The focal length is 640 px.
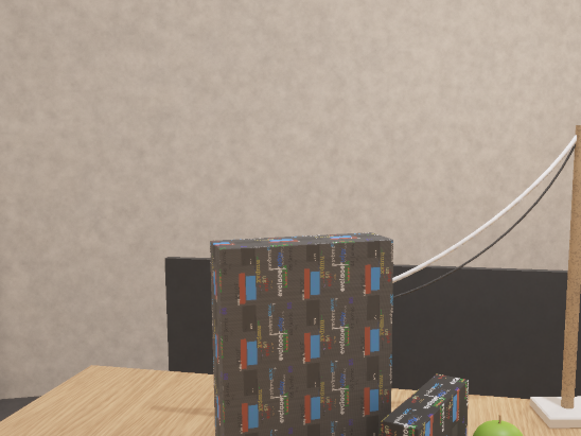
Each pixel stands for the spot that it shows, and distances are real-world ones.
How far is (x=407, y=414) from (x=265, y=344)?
16.6cm

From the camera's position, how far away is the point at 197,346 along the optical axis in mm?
1388

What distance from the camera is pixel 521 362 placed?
1228mm

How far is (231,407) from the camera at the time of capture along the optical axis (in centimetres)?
64.9

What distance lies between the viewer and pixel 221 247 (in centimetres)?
63.5

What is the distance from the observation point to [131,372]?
1041mm

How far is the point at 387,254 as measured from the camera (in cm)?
68.0

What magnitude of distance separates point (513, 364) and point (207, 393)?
62.6 cm

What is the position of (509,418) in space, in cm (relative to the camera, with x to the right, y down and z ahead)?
(29.5, 27.0, 85.0)

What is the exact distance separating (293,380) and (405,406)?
12.6 cm

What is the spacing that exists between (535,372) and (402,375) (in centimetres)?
25.7

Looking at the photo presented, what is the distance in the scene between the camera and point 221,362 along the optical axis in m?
0.648

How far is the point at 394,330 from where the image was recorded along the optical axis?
128.0 cm

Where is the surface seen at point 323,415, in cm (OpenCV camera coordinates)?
(3.6, 21.2, 67.9)

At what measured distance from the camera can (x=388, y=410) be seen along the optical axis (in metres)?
0.700

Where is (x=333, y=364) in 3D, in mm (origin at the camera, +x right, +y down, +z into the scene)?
(46, 156, 676)
